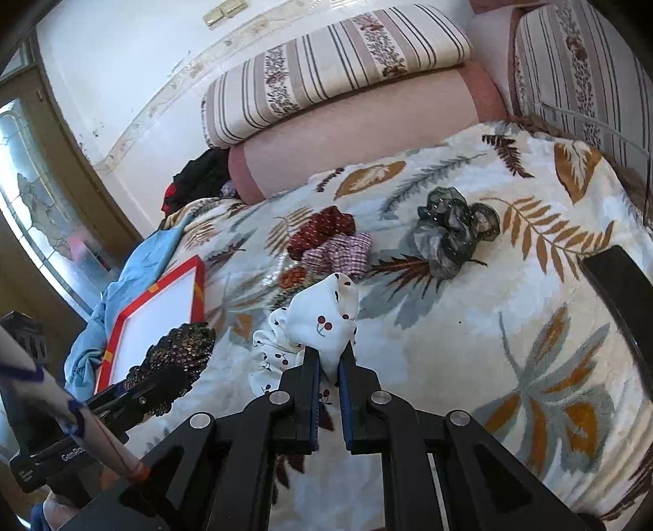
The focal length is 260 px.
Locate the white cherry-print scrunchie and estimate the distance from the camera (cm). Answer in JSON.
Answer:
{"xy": [325, 322], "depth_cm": 10.9}

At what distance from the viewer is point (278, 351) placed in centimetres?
12.4

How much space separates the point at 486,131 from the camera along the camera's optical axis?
1.397ft

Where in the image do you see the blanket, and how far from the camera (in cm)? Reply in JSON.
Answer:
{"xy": [475, 326], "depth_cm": 17.8}

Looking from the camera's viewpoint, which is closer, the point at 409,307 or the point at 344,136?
the point at 409,307

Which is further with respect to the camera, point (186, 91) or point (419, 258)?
point (186, 91)

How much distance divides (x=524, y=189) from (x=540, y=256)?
0.446 ft

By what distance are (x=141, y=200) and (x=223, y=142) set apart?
2.976 ft

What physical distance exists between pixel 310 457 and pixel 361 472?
42 mm

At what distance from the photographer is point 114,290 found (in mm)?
596

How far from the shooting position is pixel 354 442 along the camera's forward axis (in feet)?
0.19

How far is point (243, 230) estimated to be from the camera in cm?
53.6

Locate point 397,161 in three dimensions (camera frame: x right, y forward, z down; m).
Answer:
(0.149, 0.496, -0.221)

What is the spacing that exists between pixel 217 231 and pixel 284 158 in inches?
10.34

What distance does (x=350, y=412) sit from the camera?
67 millimetres

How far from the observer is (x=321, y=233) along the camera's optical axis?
30.4 centimetres

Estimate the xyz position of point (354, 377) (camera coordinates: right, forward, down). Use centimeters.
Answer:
(1.0, 8.4, 3.9)

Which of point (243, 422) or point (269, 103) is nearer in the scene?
point (243, 422)

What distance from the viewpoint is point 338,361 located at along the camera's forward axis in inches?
4.06
